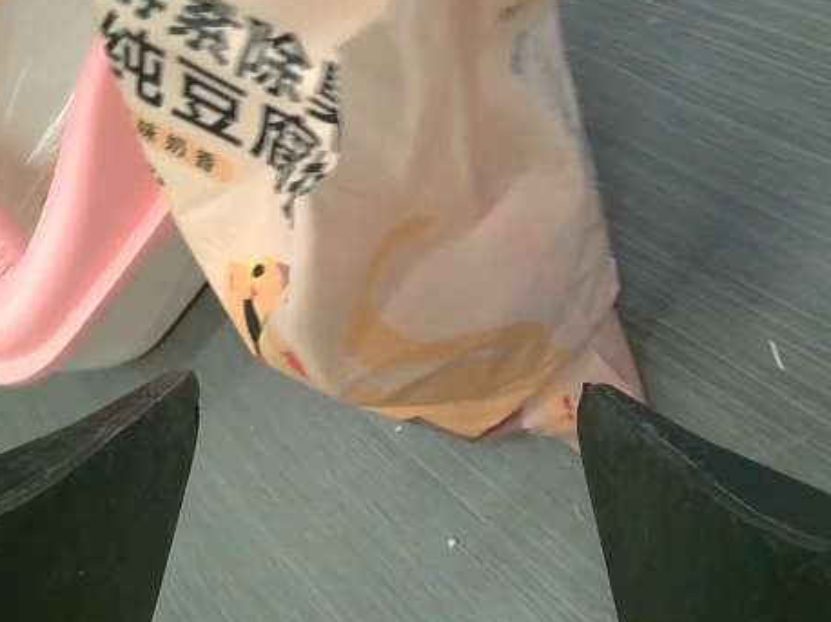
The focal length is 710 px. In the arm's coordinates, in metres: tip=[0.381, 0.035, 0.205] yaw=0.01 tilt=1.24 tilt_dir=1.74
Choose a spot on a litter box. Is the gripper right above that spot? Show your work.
Litter box: at (42, 260)
Going straight down, the gripper lands at: (572, 479)
Error right in the picture ~ -0.234 m
Error up in the picture ~ 0.106 m
Picture right, in the arm's axes = (cos(yaw), sin(yaw)) = (cos(0.01), sin(0.01)) = (1.000, 0.010)
Picture up, in the arm's axes = (-sin(yaw), cos(yaw)) = (-0.010, 1.000)
Move = error right * picture right + error up * picture up = -0.234 * (1.000, 0.010) + 0.106 * (-0.010, 1.000) = (-0.235, 0.104) m
New position = tip + move = (0.381, 0.035) + (-0.235, 0.104) = (0.146, 0.139) m
Length of the move = sqrt((-0.235)**2 + 0.104**2) = 0.257 m
Lined up (within 0.02 m)? 0.257 >= 0.02, so no
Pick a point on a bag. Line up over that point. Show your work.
Bag: at (365, 97)
Going straight down, the gripper lands at: (572, 479)
Error right in the picture ~ -0.005 m
Error up in the picture ~ 0.074 m
Picture right, in the arm's axes = (cos(yaw), sin(yaw)) = (cos(0.01), sin(0.01)) = (1.000, 0.010)
Picture up, in the arm's axes = (-sin(yaw), cos(yaw)) = (-0.010, 1.000)
Move = error right * picture right + error up * picture up = -0.005 * (1.000, 0.010) + 0.074 * (-0.010, 1.000) = (-0.006, 0.074) m
New position = tip + move = (0.381, 0.035) + (-0.006, 0.074) = (0.375, 0.109) m
Length of the move = sqrt((-0.006)**2 + 0.074**2) = 0.074 m
Lined up before moving (within 0.02 m)? 0.074 >= 0.02, so no
